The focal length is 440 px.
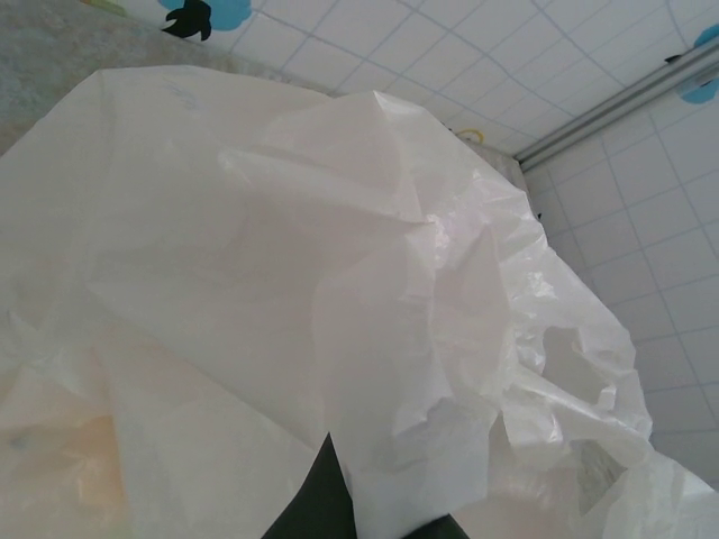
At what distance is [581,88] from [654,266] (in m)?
0.299

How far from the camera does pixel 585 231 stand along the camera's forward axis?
76.2cm

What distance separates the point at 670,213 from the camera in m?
0.670

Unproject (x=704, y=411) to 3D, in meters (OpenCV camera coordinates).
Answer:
(0.503, 0.203, 0.632)

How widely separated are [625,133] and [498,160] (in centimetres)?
20.7

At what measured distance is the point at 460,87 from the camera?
593 mm

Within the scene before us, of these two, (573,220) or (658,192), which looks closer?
(658,192)

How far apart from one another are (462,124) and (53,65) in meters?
0.539

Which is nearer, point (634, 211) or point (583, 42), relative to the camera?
point (583, 42)

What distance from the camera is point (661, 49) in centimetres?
61.3

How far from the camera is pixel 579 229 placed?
0.770 m

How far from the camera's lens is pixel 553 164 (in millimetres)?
804

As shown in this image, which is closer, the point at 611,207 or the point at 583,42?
the point at 583,42

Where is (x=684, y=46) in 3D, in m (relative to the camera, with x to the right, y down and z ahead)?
(0.464, -0.320, 0.619)

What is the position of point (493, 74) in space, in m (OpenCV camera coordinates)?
(0.181, -0.262, 0.583)

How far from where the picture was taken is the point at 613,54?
0.600 metres

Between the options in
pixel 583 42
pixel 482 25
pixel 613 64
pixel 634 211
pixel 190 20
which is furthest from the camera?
pixel 634 211

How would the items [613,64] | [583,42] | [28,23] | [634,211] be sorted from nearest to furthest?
[28,23] → [583,42] → [613,64] → [634,211]

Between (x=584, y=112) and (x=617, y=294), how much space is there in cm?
30.9

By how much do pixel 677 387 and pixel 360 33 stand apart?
26.42 inches

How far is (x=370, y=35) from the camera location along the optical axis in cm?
47.2

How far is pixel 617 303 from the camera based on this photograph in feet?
2.365

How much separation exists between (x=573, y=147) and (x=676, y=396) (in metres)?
0.438
